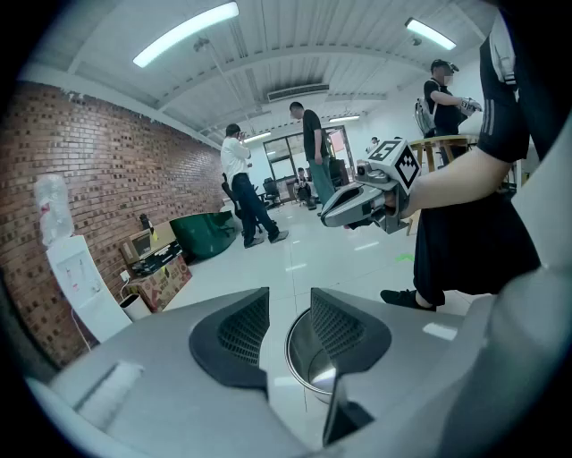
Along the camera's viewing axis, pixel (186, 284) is 120.5 centimetres out.
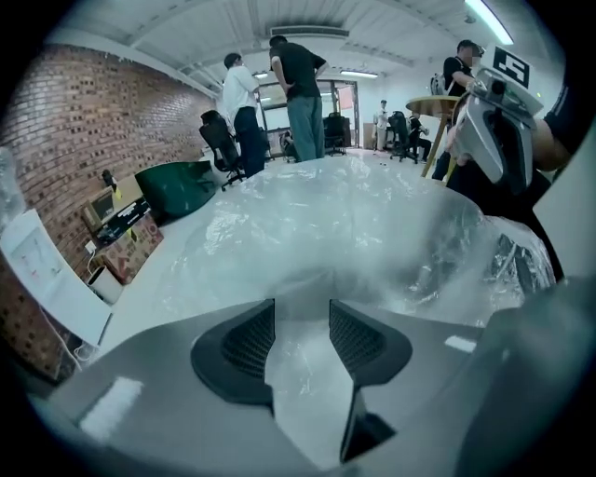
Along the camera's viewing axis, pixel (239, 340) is 6.7 centimetres out.
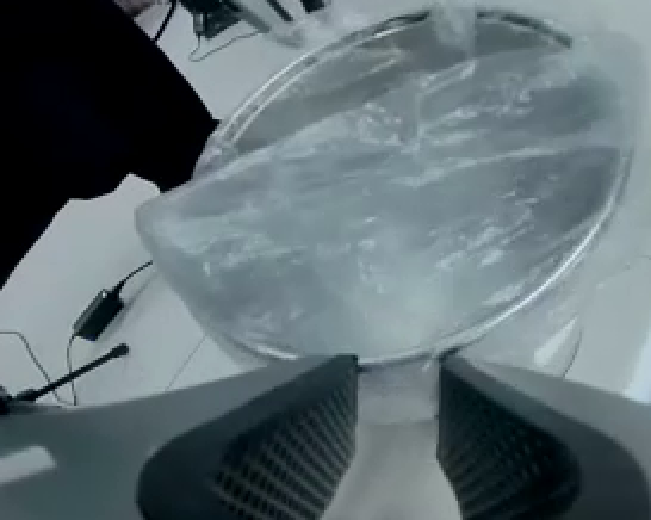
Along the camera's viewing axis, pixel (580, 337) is 32.5 centimetres out.
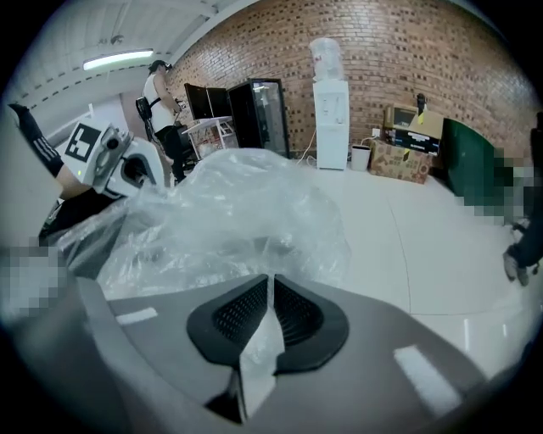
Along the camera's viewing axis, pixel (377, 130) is 105.8 centimetres out.
